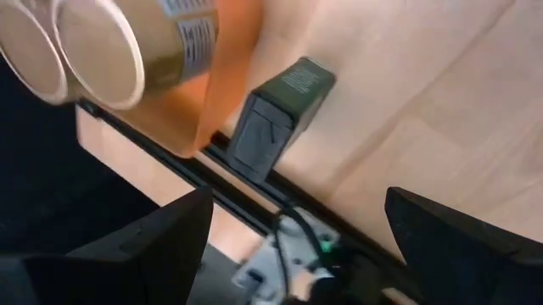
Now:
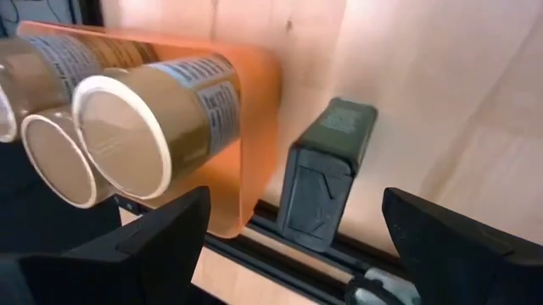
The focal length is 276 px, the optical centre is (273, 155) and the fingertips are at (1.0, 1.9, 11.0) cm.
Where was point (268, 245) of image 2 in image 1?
[214, 169]
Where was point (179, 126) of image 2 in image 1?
[156, 50]
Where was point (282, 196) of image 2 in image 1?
[235, 131]
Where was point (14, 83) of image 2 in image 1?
out of view
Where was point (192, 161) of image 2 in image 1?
[163, 83]
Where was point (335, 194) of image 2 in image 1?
[276, 140]
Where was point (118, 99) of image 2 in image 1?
[100, 8]
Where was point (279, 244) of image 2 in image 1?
[225, 171]
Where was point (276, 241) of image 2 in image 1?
[223, 168]
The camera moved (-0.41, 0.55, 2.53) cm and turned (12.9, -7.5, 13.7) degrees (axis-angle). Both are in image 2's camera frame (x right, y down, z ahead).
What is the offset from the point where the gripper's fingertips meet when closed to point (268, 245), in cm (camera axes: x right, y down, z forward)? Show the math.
Match in image 1: (214, 169)
Lens distortion: small
Without the rotation = (214, 169) rotated by (-12.9, 7.5, -13.7) degrees = (262, 242)
Disparity in x = 262 - 268 = -6 px, too small to triangulate
Estimated depth ≈ 26.1 cm
Right of the camera = (x - centre x) * depth / focal length = (268 - 273) * 26.1 / 276 = -0.5 cm
Down from the camera = (y - centre y) * depth / focal length = (245 - 155) * 26.1 / 276 = 8.5 cm
From the fingertips = (right, down, depth) - fingertips = (-0.5, 8.5, 26.1) - (1.0, 1.9, 11.0) = (-1.5, 6.6, 15.1) cm
Between the fingers? no
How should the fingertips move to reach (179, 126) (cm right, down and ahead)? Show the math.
Match in image 1: (156, 50)
Lens distortion: small
Without the rotation = (156, 50) rotated by (-12.9, 7.5, -13.7) degrees = (188, 143)
Disparity in y = 143 - 126 = 17 px
Pixels from centre = 143 - 155 = -12 px
Depth = (focal length * move down - pixels from centre * move ahead) / disparity = (276 * 0.55 - (-12) * 2.53) / 17 = (151.8 - (-30.36)) / 17 = 182.16 / 17 = 10.7 cm
Right of the camera = (x - centre x) * depth / focal length = (179 - 273) * 10.7 / 276 = -3.6 cm
Down from the camera = (y - centre y) * depth / focal length = (126 - 155) * 10.7 / 276 = -1.1 cm
From the fingertips = (right, down, depth) - fingertips = (-3.6, -1.1, 10.7) - (1.0, 1.9, 11.0) = (-4.6, -3.0, -0.3) cm
Between the fingers? no
